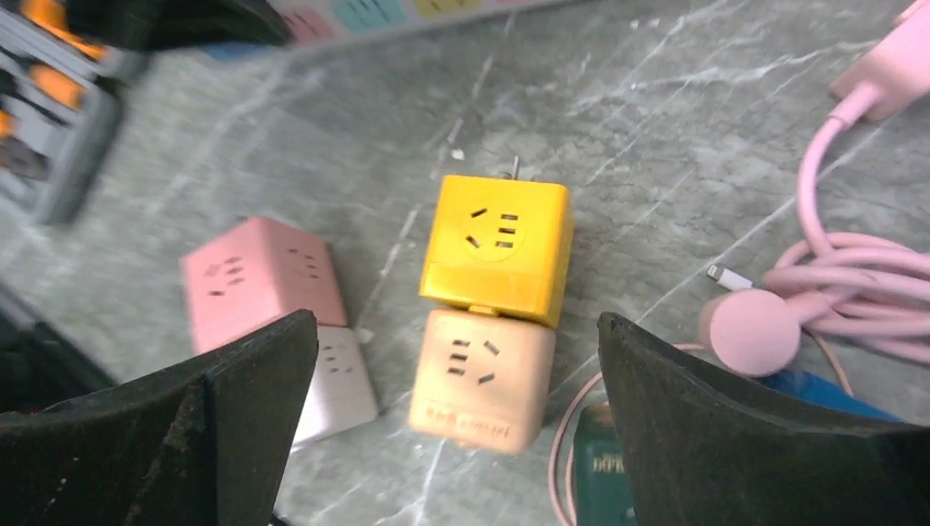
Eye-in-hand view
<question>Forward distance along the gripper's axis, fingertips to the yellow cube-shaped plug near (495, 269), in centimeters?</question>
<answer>Close to 4.9 centimeters.</answer>
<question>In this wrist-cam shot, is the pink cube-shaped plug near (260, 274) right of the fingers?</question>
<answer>No.</answer>
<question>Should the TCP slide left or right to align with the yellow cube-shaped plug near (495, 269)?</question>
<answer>Hmm, right.</answer>
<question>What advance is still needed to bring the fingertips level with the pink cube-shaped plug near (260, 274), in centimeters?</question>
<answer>Close to 7.0 centimeters.</answer>
